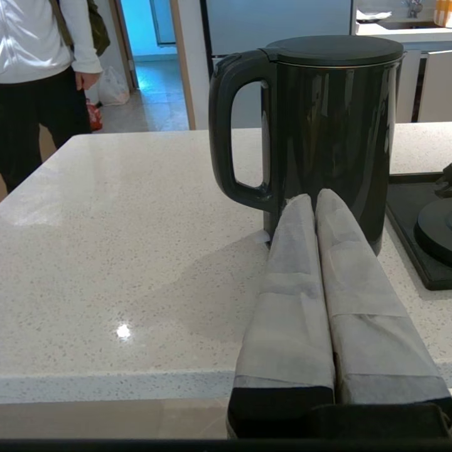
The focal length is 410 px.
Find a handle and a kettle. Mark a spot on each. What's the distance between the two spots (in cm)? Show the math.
Handle: at (243, 68), depth ≈ 34.8 cm
Kettle: at (327, 76), depth ≈ 33.4 cm
Gap across the image ≈ 7.1 cm
Depth gap = 34.8 − 33.4 = 1.4 cm
Distance = √(gap across the image² + depth gap²) = √(7.1² + 1.4²) = 7.2 cm
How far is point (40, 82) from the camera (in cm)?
138.8
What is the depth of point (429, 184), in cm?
60.6
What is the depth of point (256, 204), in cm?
42.0
